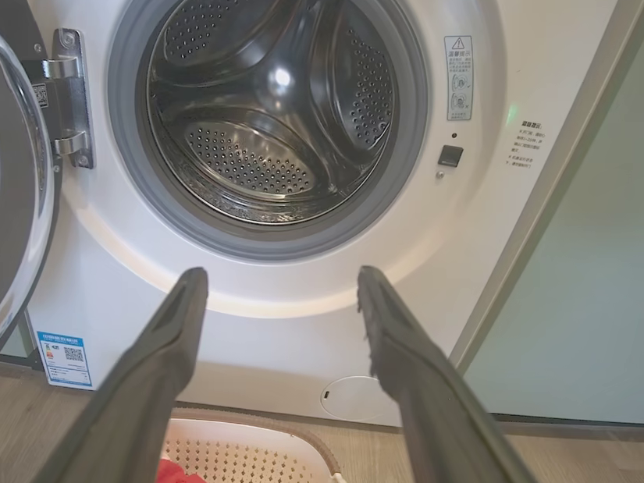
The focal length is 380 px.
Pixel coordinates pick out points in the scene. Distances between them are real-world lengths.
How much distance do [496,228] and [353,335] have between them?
230mm

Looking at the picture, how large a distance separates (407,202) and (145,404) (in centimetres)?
41.9

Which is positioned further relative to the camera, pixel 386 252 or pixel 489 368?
pixel 489 368

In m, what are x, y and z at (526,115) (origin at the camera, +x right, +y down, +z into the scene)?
(0.204, -0.126, 0.393)

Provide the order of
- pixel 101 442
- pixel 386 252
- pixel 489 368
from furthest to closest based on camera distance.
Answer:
pixel 489 368
pixel 386 252
pixel 101 442

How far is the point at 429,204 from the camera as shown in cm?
45.8

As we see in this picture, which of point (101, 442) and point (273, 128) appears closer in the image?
point (101, 442)

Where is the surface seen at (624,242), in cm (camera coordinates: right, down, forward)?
(37.0, 0.1, 48.9)

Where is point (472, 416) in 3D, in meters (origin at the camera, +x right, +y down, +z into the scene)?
(0.025, 0.029, 0.066)

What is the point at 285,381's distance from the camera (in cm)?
58.5

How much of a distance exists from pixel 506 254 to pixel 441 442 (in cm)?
48.0

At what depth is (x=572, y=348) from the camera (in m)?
0.58

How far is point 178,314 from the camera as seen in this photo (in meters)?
0.09

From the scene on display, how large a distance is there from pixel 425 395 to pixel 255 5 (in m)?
0.37

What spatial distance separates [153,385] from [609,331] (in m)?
0.67

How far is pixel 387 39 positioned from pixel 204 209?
0.896 ft

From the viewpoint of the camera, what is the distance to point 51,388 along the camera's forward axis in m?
0.61

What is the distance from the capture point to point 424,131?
0.42 meters

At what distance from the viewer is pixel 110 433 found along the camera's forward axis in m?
0.06

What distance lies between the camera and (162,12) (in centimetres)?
34.1

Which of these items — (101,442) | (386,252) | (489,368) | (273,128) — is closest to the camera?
(101,442)

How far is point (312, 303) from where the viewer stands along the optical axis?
0.52 m

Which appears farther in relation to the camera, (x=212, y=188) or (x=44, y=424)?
(x=44, y=424)
